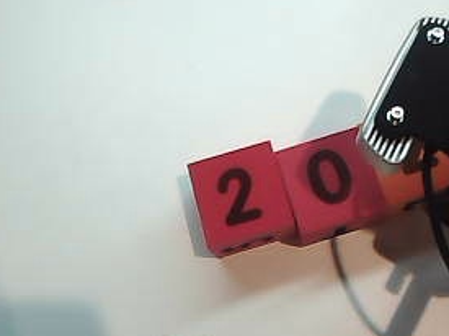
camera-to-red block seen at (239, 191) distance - 42.0 centimetres
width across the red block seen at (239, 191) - 5.0 centimetres
